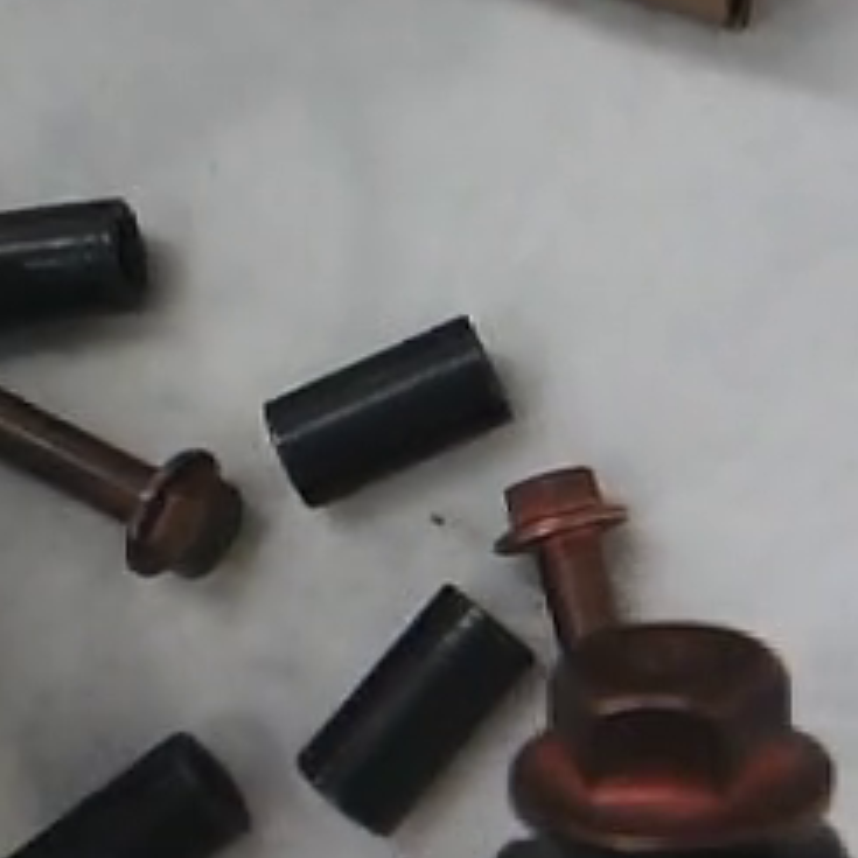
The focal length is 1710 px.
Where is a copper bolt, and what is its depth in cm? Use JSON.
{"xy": [558, 513], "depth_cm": 24.8}
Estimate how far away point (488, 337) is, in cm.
25.8
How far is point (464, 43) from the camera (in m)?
0.268
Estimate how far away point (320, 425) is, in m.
0.247
